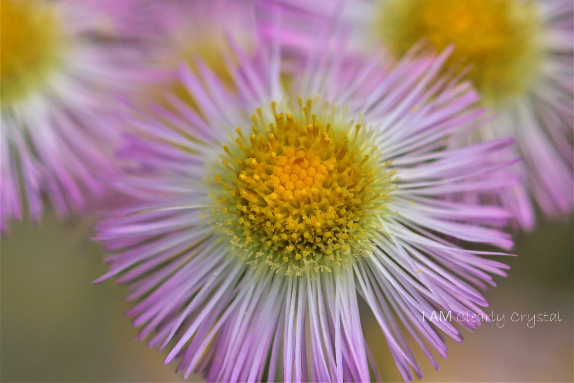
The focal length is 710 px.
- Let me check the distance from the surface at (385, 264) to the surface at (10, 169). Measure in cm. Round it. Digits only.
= 2
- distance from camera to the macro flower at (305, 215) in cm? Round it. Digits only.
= 3
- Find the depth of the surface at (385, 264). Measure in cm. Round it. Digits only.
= 3
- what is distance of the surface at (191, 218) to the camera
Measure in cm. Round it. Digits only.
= 3
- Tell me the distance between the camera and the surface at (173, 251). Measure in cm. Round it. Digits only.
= 3
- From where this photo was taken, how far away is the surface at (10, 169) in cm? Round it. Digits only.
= 4
